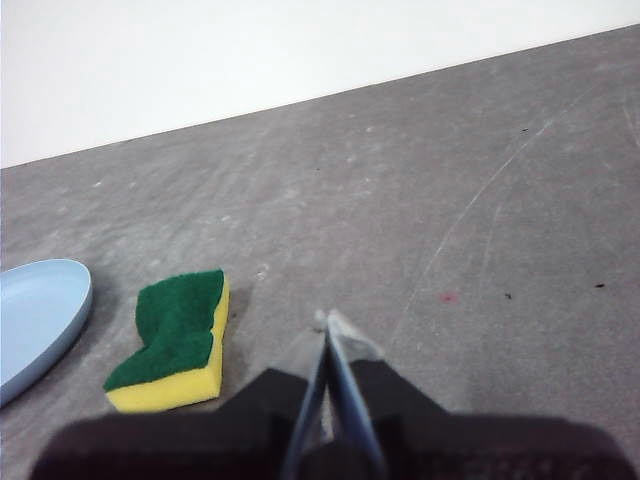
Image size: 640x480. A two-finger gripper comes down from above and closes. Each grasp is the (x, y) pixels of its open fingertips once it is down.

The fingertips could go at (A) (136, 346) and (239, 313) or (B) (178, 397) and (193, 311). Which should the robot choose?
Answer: A

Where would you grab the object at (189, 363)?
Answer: [[129, 349], [238, 322]]

